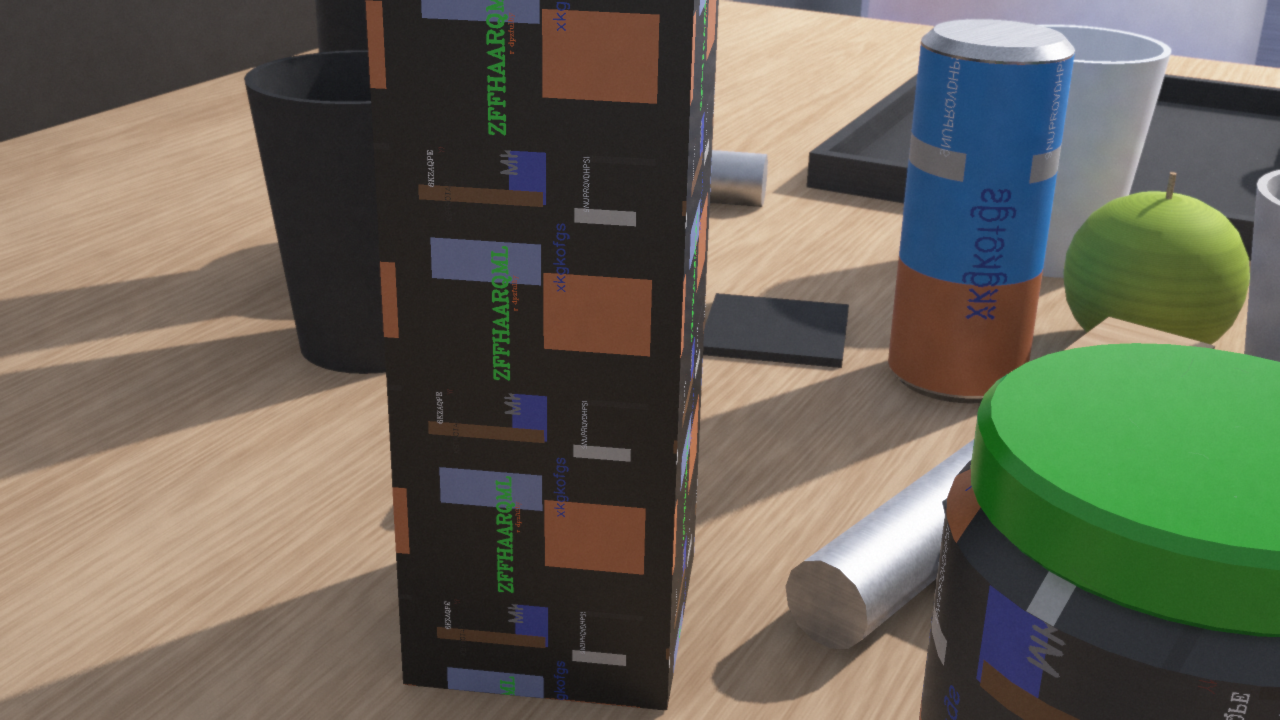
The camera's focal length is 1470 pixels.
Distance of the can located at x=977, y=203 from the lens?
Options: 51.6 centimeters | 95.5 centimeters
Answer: 51.6 centimeters
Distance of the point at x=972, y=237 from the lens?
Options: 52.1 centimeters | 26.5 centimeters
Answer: 52.1 centimeters
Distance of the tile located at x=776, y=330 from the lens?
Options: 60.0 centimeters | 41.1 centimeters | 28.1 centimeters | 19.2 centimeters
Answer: 60.0 centimeters
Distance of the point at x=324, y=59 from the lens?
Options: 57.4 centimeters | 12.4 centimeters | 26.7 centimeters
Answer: 57.4 centimeters
